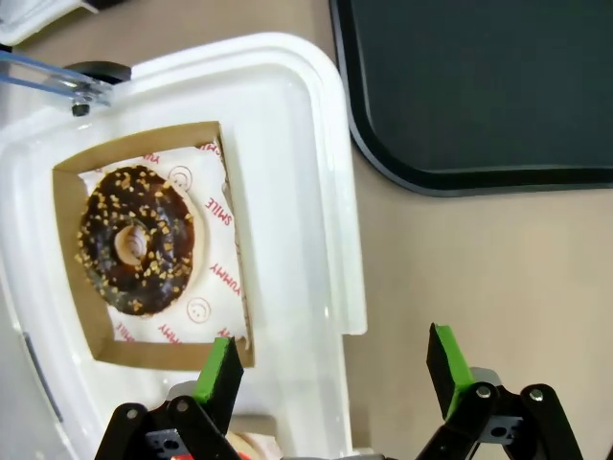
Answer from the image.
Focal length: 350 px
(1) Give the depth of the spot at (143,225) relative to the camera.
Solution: 18.8 cm
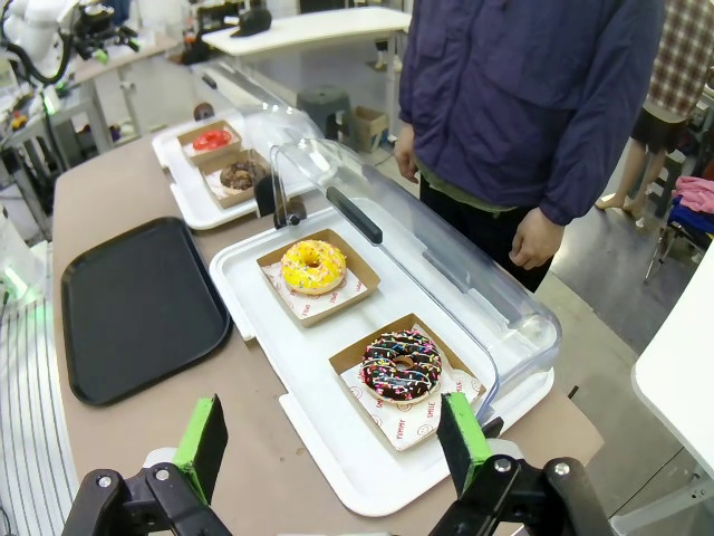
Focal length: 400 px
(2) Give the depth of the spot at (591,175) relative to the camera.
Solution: 48.7 cm
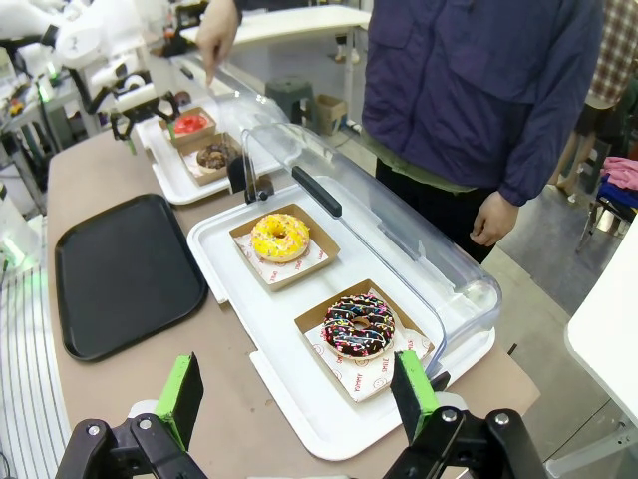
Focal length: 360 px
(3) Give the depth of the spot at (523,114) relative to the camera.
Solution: 47.6 cm
